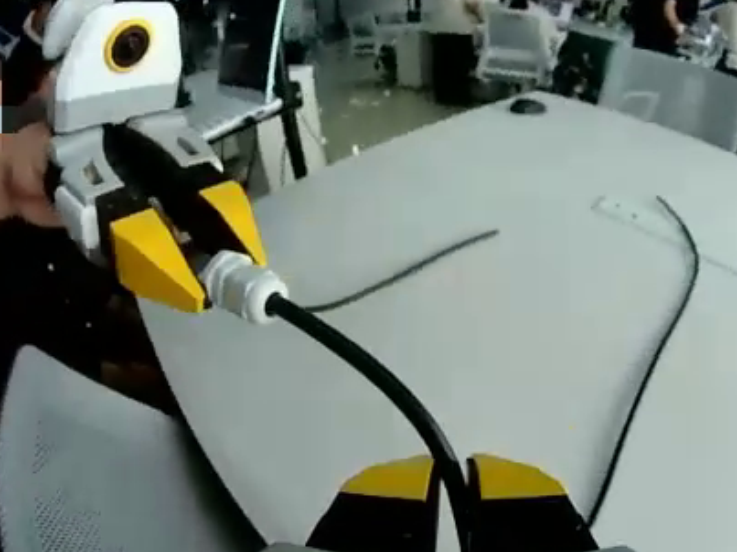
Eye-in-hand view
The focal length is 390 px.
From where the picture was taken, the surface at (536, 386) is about 31cm away.
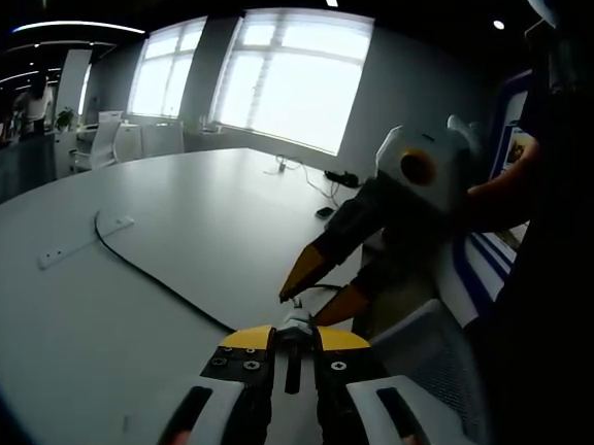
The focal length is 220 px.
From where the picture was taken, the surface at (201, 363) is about 23cm away.
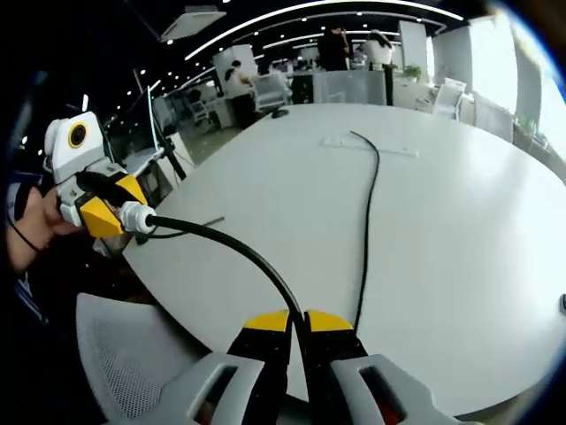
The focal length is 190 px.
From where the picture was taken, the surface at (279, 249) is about 31cm away.
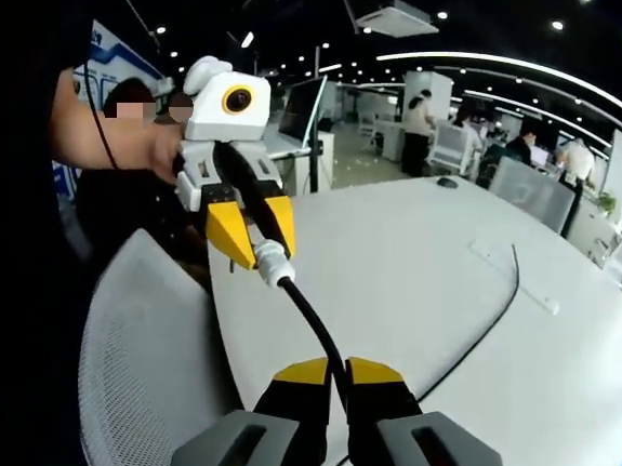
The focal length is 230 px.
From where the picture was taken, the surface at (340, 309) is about 35cm away.
